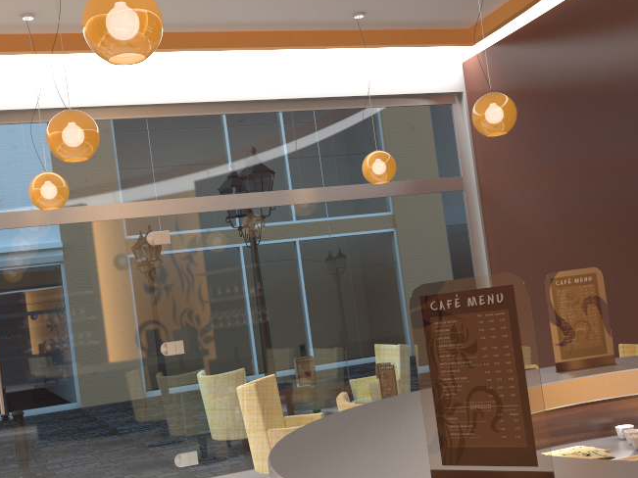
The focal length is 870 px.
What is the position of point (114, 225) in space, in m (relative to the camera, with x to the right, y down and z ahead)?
(-1.81, -0.12, 7.66)

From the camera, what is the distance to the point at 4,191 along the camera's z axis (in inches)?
289

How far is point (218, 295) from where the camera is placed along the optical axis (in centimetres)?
793

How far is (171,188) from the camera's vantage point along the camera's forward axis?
7.89 meters

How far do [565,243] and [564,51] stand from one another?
5.41ft

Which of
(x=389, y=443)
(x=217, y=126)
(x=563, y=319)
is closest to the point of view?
(x=389, y=443)

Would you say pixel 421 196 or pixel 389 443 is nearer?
pixel 389 443

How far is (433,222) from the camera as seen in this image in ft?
29.0

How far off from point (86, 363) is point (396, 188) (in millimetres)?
3454

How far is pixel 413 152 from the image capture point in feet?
29.1

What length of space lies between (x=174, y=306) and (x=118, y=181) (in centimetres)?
122

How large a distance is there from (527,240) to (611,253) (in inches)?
45.9

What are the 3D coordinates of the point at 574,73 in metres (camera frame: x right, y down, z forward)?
(2.15, -1.38, 7.47)

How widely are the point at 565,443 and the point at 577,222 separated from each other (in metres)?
4.38

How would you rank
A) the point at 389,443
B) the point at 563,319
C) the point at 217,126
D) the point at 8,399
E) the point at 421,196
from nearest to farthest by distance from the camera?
1. the point at 389,443
2. the point at 563,319
3. the point at 8,399
4. the point at 217,126
5. the point at 421,196

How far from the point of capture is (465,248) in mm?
8946

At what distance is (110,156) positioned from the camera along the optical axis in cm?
772

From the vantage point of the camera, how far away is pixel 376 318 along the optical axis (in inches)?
334

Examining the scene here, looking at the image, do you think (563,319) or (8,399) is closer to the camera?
(563,319)

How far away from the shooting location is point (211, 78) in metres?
8.07

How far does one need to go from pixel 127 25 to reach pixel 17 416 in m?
4.98

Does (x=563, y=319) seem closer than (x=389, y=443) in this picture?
No

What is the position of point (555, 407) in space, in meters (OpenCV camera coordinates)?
(0.89, 0.64, 3.29)
